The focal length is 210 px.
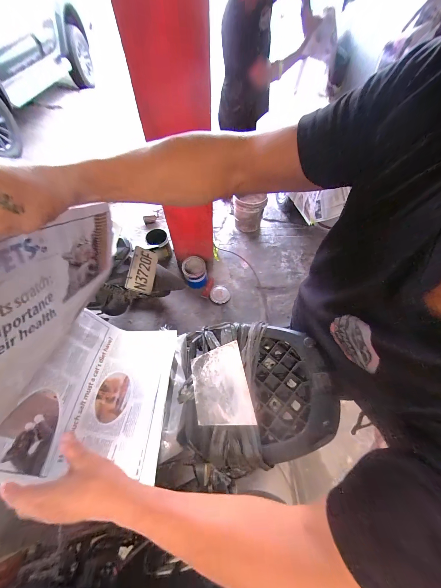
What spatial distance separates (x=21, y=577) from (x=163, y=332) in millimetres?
870

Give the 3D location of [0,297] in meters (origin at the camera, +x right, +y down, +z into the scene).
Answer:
(-0.226, 0.003, 0.215)

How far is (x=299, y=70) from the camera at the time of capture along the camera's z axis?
4.408 feet

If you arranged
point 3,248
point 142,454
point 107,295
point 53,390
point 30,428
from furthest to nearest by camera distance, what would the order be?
point 107,295
point 142,454
point 53,390
point 30,428
point 3,248

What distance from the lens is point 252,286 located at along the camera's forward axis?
1.58 meters

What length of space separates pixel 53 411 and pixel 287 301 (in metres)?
1.43

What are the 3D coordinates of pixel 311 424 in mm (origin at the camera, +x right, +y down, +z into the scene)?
(151, 216, 348)

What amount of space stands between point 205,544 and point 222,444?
0.12 m

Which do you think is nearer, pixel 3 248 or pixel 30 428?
pixel 3 248

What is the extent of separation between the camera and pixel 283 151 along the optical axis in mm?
273

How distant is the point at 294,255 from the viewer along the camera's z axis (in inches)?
67.77

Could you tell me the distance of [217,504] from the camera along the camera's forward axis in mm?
277

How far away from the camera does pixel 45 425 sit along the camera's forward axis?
1.169ft

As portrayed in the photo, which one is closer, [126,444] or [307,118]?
[307,118]

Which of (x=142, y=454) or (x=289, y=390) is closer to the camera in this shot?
(x=289, y=390)

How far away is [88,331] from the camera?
19.36 inches

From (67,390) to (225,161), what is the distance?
0.49m

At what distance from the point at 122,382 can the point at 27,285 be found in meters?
0.34

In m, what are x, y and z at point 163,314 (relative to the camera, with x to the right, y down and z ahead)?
(-0.390, 0.139, 1.447)

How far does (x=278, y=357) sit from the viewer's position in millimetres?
413

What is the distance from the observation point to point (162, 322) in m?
1.46

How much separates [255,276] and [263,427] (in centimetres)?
130.8

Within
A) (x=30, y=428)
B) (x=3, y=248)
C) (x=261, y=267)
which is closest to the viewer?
(x=3, y=248)
